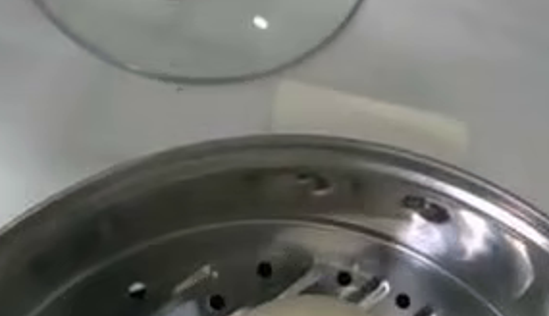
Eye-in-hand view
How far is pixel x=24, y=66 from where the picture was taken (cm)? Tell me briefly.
Looks like 45.4 cm.
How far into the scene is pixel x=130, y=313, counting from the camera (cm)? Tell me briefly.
Roughly 25.2 cm from the viewpoint.
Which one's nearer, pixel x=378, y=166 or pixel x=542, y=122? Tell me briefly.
Closer: pixel x=378, y=166
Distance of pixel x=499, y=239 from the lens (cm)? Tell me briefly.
23.2 cm or so.
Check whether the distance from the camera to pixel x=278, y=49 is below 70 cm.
Yep.
